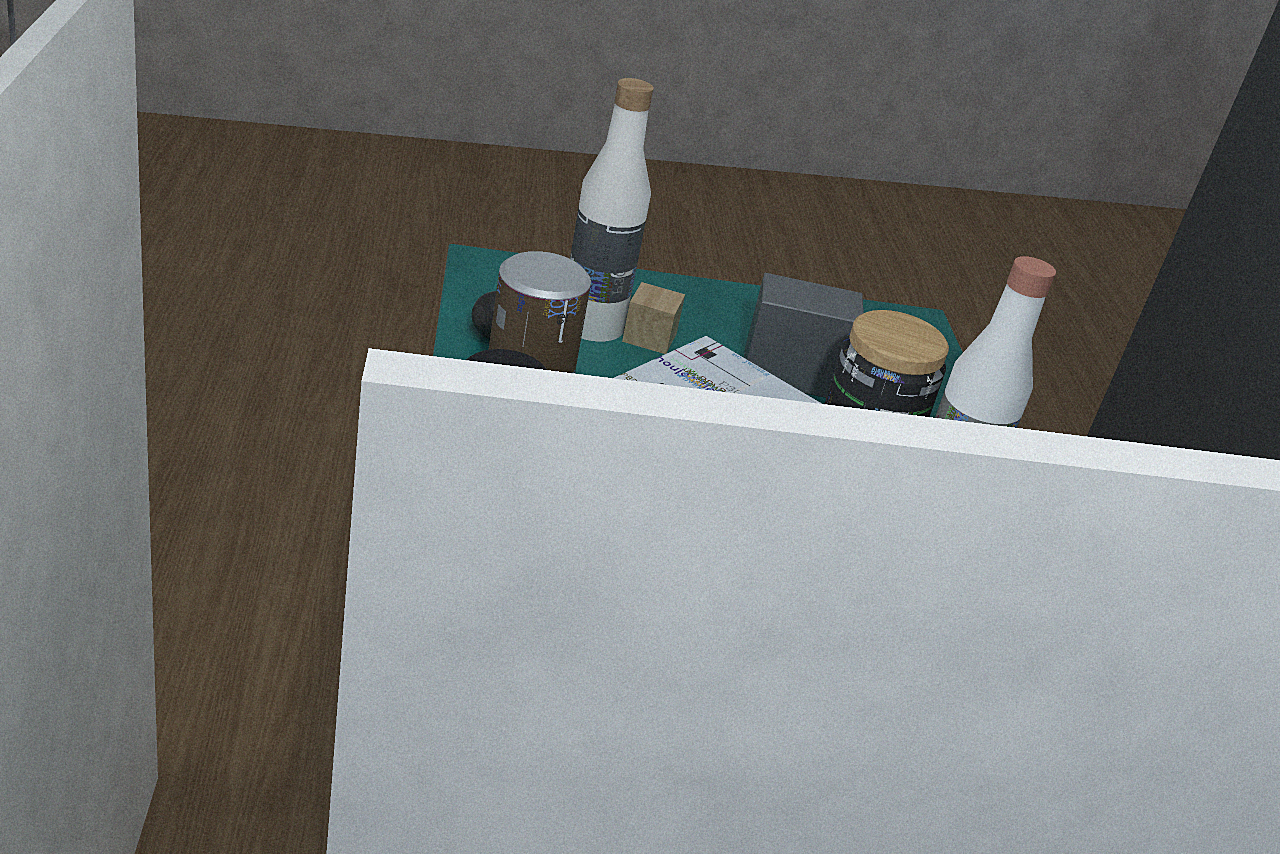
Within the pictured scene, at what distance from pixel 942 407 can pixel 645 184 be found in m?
0.324

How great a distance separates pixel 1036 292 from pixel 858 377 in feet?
0.516

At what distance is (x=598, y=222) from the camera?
1.163 metres

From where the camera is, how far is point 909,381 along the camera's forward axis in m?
1.045

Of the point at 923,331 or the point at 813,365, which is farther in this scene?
the point at 813,365

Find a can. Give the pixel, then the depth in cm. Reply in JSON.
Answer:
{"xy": [541, 308], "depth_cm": 106.4}

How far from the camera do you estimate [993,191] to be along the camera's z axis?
3967 mm

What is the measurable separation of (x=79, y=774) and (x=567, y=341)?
68.4 centimetres

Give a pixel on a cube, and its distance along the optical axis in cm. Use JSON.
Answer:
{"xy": [653, 318], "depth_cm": 121.4}

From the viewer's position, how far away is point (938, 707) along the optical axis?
0.531 meters

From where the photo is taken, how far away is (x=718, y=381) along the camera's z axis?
1081 millimetres

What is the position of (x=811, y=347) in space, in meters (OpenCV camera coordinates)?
(0.150, -0.070, 1.189)

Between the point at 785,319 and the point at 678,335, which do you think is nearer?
the point at 785,319

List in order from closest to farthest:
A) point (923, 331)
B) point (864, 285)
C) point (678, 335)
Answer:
1. point (923, 331)
2. point (678, 335)
3. point (864, 285)

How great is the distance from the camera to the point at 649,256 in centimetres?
323.1

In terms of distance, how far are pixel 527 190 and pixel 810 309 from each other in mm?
2332

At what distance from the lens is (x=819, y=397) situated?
47.86 inches

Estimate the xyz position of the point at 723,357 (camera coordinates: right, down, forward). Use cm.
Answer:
(6.8, -5.7, 111.3)

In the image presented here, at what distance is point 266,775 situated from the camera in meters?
1.793
